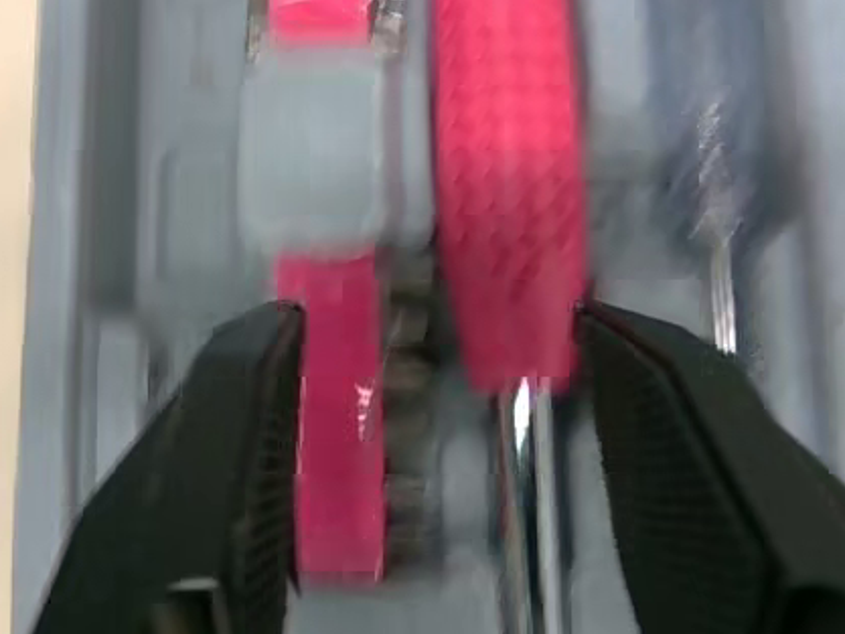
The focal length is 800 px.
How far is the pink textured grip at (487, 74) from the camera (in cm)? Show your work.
Physical size ≈ 2.0 cm
Endpoints: (439, 77), (575, 71)
Size in the image = √((575 - 439)² + (77 - 71)²) = 136 px
Distance from the camera = focal length · physical size / size in the image = 800 · 2.0 / 136 = 11.8 cm
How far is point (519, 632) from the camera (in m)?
0.109
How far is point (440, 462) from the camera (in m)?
0.117
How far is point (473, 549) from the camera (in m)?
0.113
